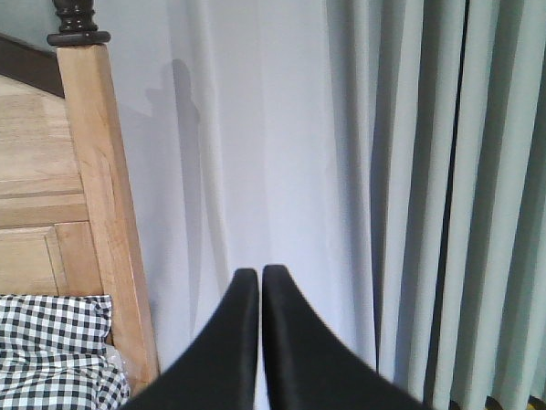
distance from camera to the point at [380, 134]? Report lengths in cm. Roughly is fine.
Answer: 98
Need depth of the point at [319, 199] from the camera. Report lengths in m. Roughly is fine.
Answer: 0.90
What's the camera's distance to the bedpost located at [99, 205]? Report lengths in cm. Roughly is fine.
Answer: 77
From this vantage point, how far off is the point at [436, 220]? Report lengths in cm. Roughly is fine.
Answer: 103
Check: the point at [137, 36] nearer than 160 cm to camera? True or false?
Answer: true
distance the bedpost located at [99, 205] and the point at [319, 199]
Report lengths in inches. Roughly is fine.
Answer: 16
